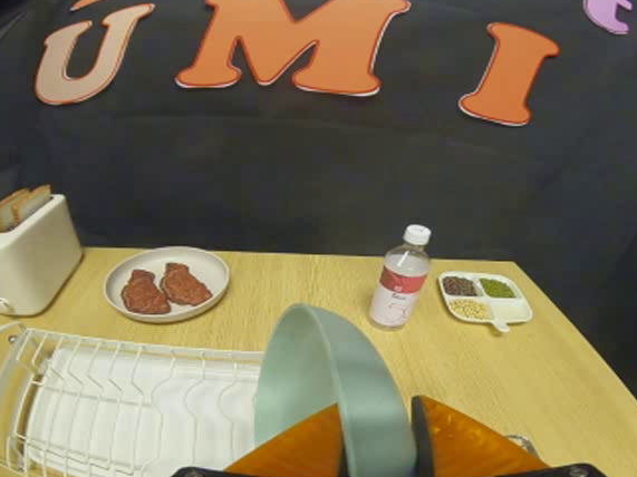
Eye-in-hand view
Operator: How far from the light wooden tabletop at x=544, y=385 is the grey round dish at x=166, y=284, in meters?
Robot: 0.583
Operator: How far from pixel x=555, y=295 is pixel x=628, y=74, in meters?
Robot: 0.680
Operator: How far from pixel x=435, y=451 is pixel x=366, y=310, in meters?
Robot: 0.460
